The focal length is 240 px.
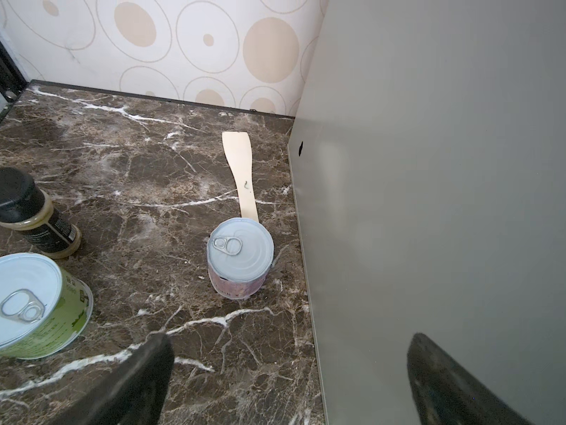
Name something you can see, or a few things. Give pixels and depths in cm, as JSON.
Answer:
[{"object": "green can", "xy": [19, 305], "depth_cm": 20.3}, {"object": "pink can", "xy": [240, 257], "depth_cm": 26.6}]

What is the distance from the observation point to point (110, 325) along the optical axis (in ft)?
0.850

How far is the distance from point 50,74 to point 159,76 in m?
0.180

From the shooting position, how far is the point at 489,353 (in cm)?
10.2

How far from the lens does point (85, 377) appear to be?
23.3cm

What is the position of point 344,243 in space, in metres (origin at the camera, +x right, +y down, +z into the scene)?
(0.061, 0.029, 0.232)

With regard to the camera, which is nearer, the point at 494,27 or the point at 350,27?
the point at 494,27

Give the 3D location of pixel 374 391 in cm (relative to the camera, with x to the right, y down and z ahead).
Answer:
(7.0, 12.8, 17.9)

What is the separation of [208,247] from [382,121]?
0.205 meters

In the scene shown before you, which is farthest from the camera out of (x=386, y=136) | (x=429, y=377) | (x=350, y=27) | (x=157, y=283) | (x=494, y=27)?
(x=157, y=283)

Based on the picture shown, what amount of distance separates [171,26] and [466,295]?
0.513 meters

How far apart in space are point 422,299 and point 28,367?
345mm

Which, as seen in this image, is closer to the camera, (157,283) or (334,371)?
(334,371)

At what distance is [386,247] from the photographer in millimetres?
170

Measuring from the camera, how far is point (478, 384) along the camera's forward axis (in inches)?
2.62

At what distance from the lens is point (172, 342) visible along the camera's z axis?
0.861 feet

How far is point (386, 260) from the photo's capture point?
0.170 meters

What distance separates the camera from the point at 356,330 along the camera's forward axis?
0.205 meters
